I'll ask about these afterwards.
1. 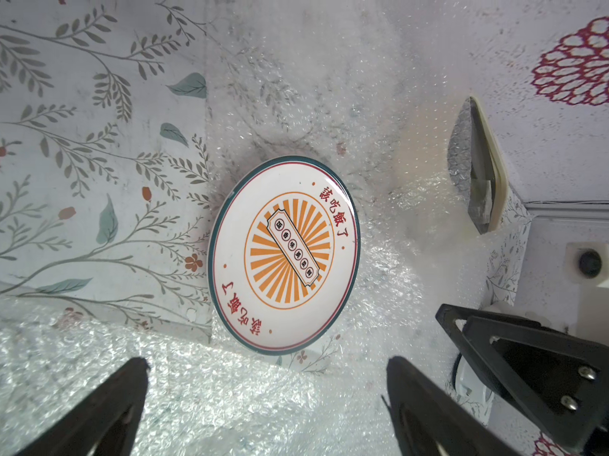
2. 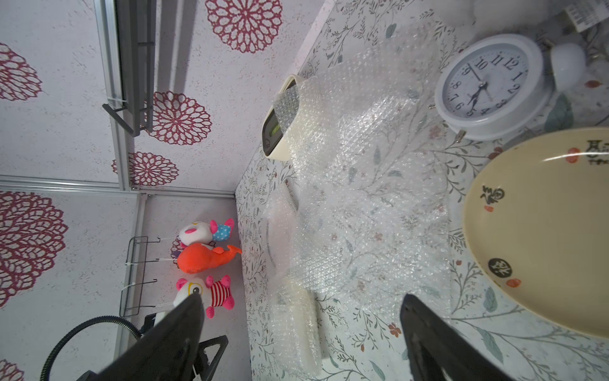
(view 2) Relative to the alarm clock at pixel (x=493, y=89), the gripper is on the left.
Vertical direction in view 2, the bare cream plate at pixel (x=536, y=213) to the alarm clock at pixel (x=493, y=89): up.
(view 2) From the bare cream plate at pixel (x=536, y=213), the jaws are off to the left as seen in the photo.
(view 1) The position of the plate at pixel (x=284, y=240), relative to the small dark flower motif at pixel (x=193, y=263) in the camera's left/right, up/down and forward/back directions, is 7.6 cm to the right, 1.6 cm up and 3.9 cm forward.
